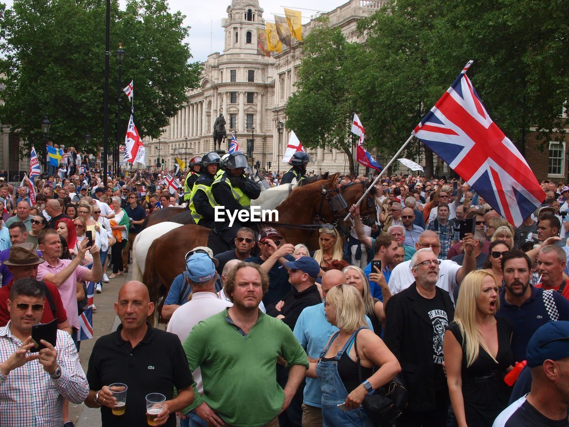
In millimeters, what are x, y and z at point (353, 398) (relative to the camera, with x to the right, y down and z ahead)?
(433, 1161, 4129)

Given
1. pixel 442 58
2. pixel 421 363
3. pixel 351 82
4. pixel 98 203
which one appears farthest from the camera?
pixel 351 82

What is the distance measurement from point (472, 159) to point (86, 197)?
9299 millimetres

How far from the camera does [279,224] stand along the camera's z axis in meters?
8.86

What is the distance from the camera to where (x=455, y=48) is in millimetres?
27781

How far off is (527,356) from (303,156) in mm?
9136

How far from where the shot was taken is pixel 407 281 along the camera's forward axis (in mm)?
5930

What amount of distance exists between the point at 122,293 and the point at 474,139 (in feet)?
16.8

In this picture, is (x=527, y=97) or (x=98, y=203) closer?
(x=98, y=203)

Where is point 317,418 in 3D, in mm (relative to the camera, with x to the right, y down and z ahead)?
(239, 1475, 4746)

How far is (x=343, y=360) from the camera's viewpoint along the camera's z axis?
4.35 m

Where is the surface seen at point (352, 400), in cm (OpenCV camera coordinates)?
(43, 118, 414)

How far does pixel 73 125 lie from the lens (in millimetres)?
44531

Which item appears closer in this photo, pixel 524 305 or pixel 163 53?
pixel 524 305

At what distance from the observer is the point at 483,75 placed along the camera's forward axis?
25484 millimetres

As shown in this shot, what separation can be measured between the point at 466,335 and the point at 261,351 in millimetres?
1412

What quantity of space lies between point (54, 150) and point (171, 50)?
21.8 metres

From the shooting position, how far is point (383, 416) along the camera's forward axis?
420cm

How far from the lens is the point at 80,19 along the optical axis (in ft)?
146

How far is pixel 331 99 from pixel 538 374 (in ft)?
182

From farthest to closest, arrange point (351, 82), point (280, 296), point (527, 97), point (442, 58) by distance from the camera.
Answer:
point (351, 82), point (442, 58), point (527, 97), point (280, 296)

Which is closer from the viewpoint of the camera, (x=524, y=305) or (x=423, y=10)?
(x=524, y=305)

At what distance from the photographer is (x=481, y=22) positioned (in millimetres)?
24578
